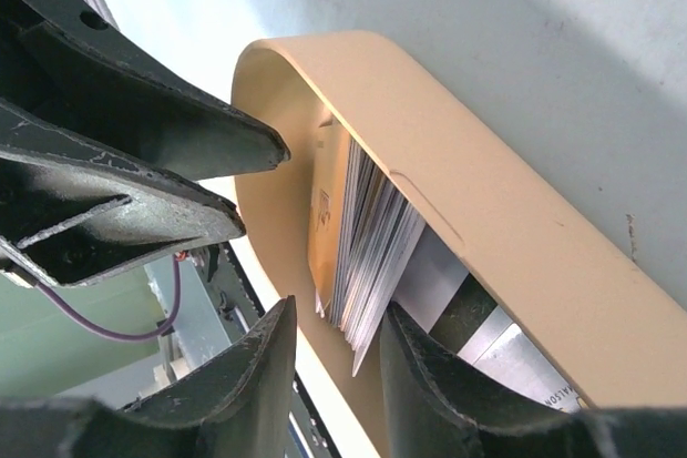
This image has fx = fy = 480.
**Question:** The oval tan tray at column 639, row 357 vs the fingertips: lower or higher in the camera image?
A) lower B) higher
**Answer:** A)

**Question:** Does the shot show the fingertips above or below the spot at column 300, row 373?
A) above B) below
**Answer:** A)

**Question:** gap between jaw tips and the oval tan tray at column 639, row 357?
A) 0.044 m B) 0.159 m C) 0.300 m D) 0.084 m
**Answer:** D)

